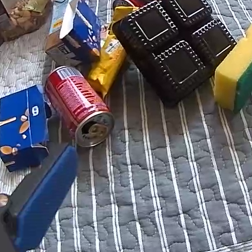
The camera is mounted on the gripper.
How much distance separates the camera from the quilt near 195,186? No need to be exact.
24 cm
The spot at 95,104 vs the spot at 121,6, which is nearer the lens?
the spot at 95,104
If I'm looking through this camera, how far away is the spot at 104,116? No need to be exact.
26 cm
